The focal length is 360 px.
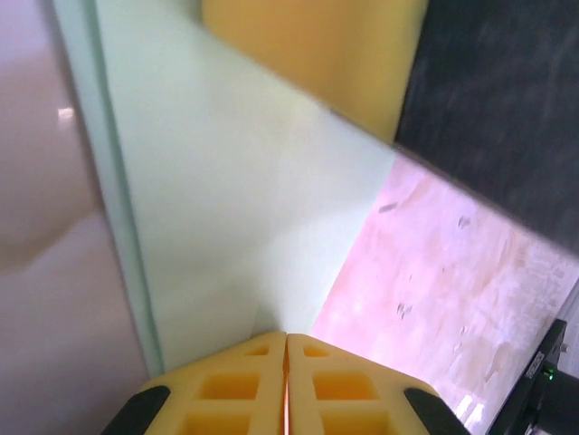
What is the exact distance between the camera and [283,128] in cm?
7.9

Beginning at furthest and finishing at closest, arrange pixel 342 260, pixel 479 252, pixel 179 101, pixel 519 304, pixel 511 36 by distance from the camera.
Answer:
pixel 519 304 > pixel 479 252 > pixel 342 260 > pixel 179 101 > pixel 511 36

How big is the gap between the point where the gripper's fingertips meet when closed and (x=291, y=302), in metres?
0.013

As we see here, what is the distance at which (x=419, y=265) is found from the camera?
0.139 metres

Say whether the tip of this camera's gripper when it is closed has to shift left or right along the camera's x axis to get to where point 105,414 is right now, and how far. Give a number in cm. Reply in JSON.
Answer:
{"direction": "left", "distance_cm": 3.4}

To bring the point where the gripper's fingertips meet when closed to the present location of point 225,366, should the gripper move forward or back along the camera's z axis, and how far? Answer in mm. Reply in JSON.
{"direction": "back", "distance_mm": 21}

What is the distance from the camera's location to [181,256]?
2.73 inches

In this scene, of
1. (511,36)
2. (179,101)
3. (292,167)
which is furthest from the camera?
(292,167)

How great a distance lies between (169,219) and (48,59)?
0.099ft

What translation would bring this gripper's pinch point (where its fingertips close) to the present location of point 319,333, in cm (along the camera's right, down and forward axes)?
(1.0, -0.1, 1.2)

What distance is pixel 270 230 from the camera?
83mm

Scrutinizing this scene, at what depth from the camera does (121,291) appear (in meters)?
0.063

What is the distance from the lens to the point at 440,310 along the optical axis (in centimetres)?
16.4

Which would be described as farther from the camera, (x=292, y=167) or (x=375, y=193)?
(x=375, y=193)

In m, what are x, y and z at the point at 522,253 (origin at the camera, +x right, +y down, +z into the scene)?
(0.165, 0.023, 0.244)

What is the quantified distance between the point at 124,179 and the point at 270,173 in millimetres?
31

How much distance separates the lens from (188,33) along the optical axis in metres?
0.060

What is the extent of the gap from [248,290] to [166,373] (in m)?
0.024

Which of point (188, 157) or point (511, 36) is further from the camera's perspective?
point (188, 157)

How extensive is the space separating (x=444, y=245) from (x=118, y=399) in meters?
0.133

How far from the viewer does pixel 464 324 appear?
19.2 centimetres

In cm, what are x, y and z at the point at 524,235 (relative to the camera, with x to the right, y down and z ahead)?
(16.1, 1.0, 23.5)

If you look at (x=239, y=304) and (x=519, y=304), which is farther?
(x=519, y=304)

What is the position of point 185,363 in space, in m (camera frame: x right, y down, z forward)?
(-0.021, 0.030, 0.076)

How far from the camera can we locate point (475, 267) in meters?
0.185

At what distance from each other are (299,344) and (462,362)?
0.169 m
